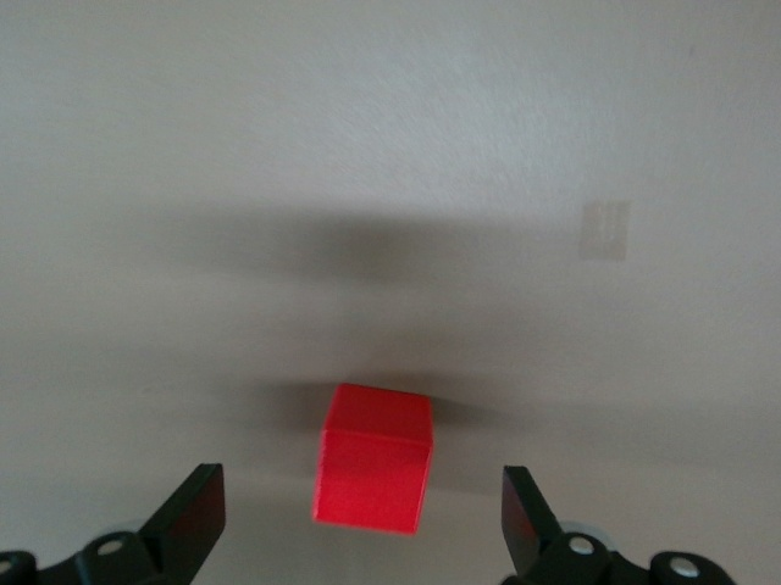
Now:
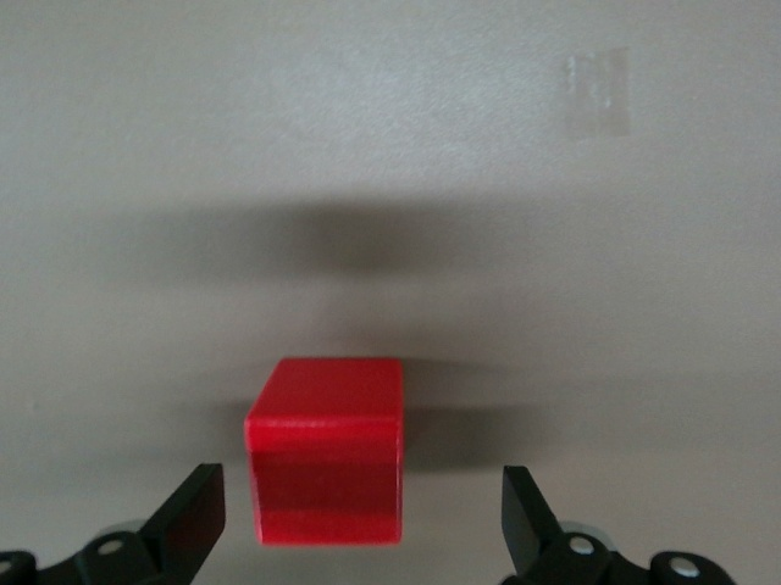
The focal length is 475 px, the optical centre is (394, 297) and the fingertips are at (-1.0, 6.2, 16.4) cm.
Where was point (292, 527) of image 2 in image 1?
[340, 511]
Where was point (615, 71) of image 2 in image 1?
[620, 217]
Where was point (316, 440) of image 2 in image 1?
[368, 451]
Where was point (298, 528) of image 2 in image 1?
[344, 513]
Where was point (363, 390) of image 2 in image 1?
[406, 415]
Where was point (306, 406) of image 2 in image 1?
[363, 424]
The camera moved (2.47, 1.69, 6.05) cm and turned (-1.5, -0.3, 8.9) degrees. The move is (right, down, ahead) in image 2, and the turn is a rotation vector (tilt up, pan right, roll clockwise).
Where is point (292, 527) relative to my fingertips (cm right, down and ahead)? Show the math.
Match in image 1: (340, 511)
Lens distortion: small
Without the rotation = (340, 511) rotated by (1.5, 0.3, -8.9) degrees = (376, 502)
Shift in x = 376 - 292 = 84 px
Pixels from centre = 376 - 394 = -18 px
Depth = (focal length * move right - pixels from centre * move ahead) / shift = (475 * 2.47 - (-18) * 6.05) / 84 = (1173.25 - (-108.9)) / 84 = 1282.15 / 84 = 15.3 cm
Right of the camera = (x - centre x) * depth / focal length = (292 - 394) * 15.3 / 475 = -3.3 cm
Down from the camera = (y - centre y) * depth / focal length = (527 - 297) * 15.3 / 475 = 7.4 cm
Offset = (right, down, depth) - fingertips = (-3.3, 7.4, 15.3) - (-1.0, 6.2, 16.4) = (-2.3, 1.2, -1.1) cm
Between the fingers? maybe
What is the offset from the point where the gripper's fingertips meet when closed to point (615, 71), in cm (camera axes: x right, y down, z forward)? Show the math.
Match in image 1: (620, 217)
Lens distortion: small
Without the rotation = (620, 217) rotated by (1.5, 0.3, -8.9) degrees = (608, 169)
Shift in y = 169 - 71 = 98 px
Pixels from centre = 169 - 297 = -128 px
Depth = (focal length * move down - pixels from centre * move ahead) / shift = (475 * 1.69 - (-128) * 6.05) / 98 = (802.75 - (-774.4)) / 98 = 1577.15 / 98 = 16.1 cm
Right of the camera: about 7.6 cm
Down from the camera: about -7.8 cm
Offset = (right, down, depth) - fingertips = (7.6, -7.8, 16.1) - (-1.0, 6.2, 16.4) = (8.6, -14.0, -0.3) cm
Between the fingers? no
